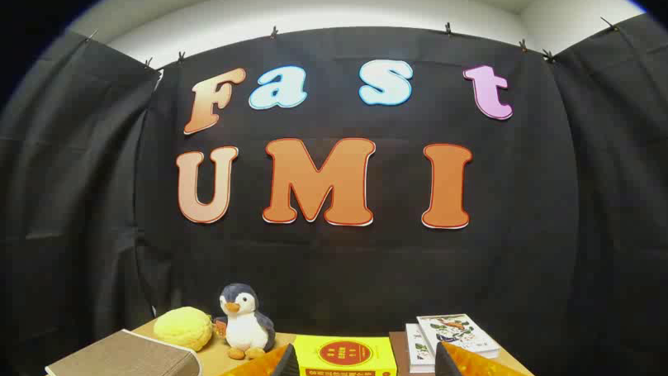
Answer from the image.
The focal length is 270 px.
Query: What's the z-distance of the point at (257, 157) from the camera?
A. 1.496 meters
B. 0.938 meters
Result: B.
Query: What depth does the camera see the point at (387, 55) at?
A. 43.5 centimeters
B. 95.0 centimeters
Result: B.
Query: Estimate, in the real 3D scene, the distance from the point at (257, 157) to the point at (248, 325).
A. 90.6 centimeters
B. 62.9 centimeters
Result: B.
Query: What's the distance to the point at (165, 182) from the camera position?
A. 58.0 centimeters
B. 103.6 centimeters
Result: B.
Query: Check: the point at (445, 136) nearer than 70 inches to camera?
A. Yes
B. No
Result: A.
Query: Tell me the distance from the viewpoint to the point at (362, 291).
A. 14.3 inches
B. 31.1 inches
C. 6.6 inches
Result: B.
